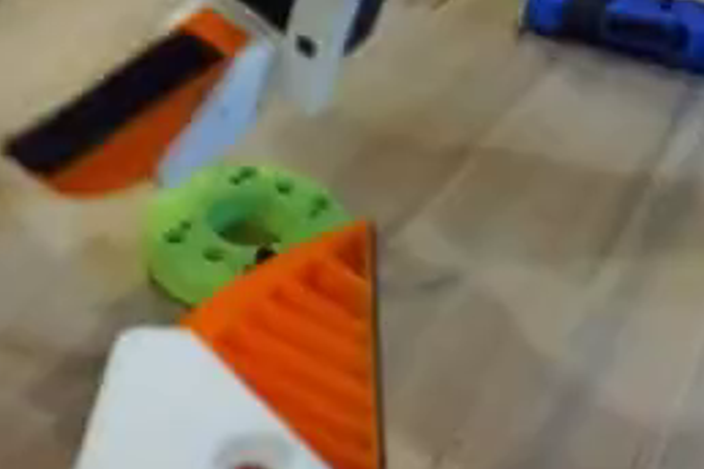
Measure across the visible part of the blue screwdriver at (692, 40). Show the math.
Real span ~ 4.3 cm
Opposite edges: (687, 68), (700, 1)
Span in the image = sqrt((700 - 687)**2 + (68 - 1)**2) = 68 px
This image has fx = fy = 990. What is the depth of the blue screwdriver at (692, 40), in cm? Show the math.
Depth = focal length * real span / span in the image = 990 * 4.3 / 68 = 62.6 cm
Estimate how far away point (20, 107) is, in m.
0.500
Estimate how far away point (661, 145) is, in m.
0.570
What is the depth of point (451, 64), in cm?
61.1
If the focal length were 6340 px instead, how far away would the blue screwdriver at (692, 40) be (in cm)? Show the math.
Depth = focal length * real span / span in the image = 6340 * 4.3 / 68 = 400.9 cm
